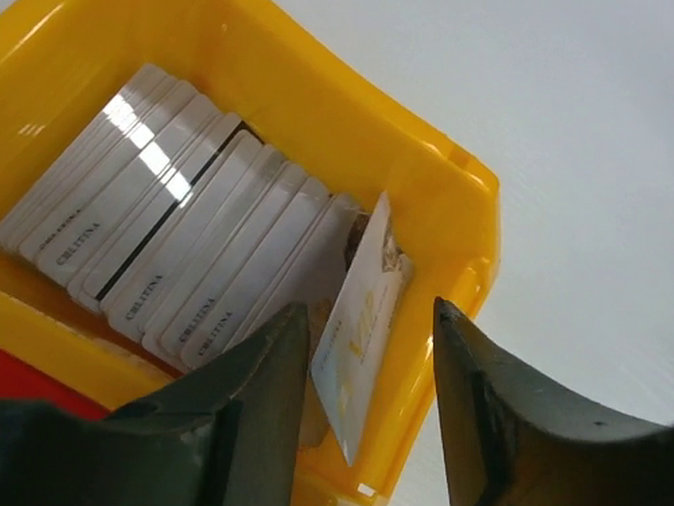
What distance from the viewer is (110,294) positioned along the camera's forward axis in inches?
7.13

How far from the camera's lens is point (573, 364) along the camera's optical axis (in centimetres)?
26.6

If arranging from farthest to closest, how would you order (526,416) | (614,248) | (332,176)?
(614,248)
(332,176)
(526,416)

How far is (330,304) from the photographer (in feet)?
0.671

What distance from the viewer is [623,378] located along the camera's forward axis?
276 mm

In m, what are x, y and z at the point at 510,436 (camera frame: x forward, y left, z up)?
(0.063, -0.021, -0.022)

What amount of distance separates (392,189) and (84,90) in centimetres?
11.3

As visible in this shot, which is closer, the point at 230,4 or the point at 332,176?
the point at 230,4

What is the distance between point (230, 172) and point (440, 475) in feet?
0.522

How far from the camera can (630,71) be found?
318mm

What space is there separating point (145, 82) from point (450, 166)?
0.384ft

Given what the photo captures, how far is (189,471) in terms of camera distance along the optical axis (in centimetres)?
5.6

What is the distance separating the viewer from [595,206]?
11.39 inches

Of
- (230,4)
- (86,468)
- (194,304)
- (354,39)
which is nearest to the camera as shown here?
(86,468)

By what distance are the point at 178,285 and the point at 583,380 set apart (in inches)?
8.17

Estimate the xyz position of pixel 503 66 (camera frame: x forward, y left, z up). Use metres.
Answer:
(0.285, -0.093, 0.103)

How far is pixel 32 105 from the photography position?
15.9 centimetres

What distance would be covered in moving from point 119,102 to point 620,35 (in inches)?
11.85

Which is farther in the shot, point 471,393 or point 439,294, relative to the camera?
point 439,294

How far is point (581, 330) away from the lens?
27.2cm

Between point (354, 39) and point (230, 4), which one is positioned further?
point (354, 39)

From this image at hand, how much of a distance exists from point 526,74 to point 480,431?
0.852ft

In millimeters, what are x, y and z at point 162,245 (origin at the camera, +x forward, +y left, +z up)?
(189, 62, 3)
